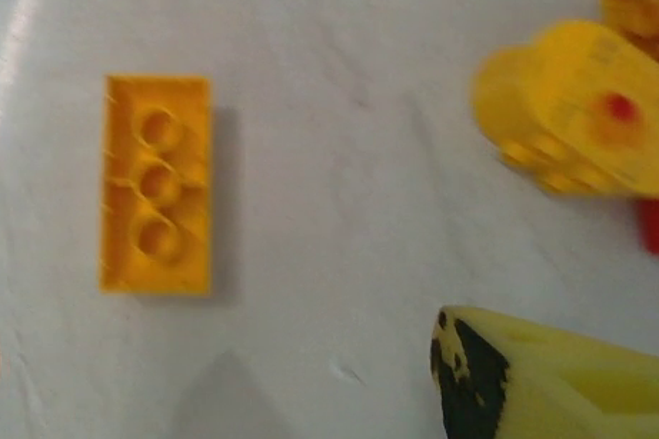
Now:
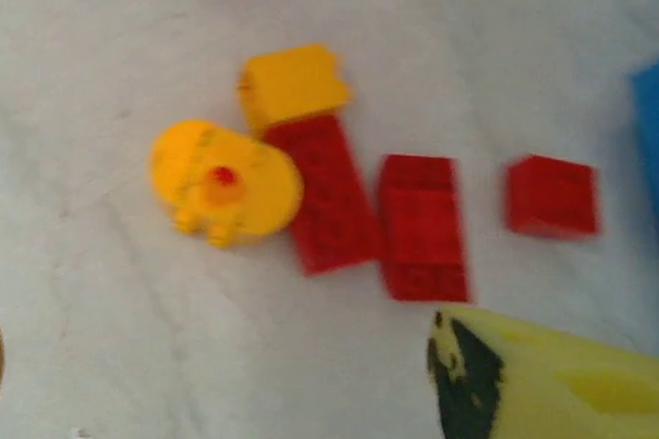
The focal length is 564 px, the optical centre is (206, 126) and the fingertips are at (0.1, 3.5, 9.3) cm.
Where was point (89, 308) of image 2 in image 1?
[374, 225]
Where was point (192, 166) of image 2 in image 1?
[579, 84]
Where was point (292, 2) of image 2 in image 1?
out of view
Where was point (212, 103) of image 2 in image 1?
[564, 4]
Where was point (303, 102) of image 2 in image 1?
out of view
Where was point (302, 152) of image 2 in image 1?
out of view
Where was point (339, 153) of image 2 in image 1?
out of view
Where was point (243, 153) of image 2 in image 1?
[650, 84]
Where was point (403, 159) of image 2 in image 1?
out of view
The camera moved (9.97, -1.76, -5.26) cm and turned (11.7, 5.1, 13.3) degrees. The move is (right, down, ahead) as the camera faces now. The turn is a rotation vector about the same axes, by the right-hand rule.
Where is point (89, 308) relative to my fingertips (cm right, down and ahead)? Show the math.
In image 1: (374, 225)
Lens distortion: small
With the camera's turn undone = (374, 225) rotated by (-11.7, -5.1, -13.3) degrees = (360, 307)
Parallax in x = 360 - 89 = 271 px
Pixels from centre = 360 - 206 = 154 px
Depth = (focal length · move right - pixels from centre · move ahead) / parallax = (564 · 9.97 - 154 · (-5.26)) / 271 = (5623.08 - (-810.04)) / 271 = 6433.12 / 271 = 23.7 cm
Right of the camera = (x - centre x) · depth / focal length = (89 - 206) · 23.7 / 564 = -4.9 cm
Down from the camera = (y - centre y) · depth / focal length = (308 - 126) · 23.7 / 564 = 7.6 cm
Offset = (right, down, depth) - fingertips = (-4.9, 7.6, 23.7) - (0.1, 3.5, 9.3) = (-5.0, 4.1, 14.4) cm
Is that point where the fingertips would close? no
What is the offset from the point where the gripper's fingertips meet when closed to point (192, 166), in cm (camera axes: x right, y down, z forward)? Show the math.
In image 1: (579, 84)
Lens distortion: small
With the camera's turn undone = (579, 84) rotated by (-11.7, -5.1, -13.3) degrees = (503, 123)
Parallax in x = 503 - 192 = 311 px
Pixels from centre = 503 - 206 = 297 px
Depth = (focal length · move right - pixels from centre · move ahead) / parallax = (564 · 9.97 - 297 · (-5.26)) / 311 = (5623.08 - (-1562.22)) / 311 = 7185.3 / 311 = 23.1 cm
Right of the camera = (x - centre x) · depth / focal length = (192 - 206) · 23.1 / 564 = -0.6 cm
Down from the camera = (y - centre y) · depth / focal length = (166 - 126) · 23.1 / 564 = 1.6 cm
Offset = (right, down, depth) - fingertips = (-0.6, 1.6, 23.1) - (0.1, 3.5, 9.3) = (-0.7, -1.9, 13.8) cm
Is that point where the fingertips would close? no
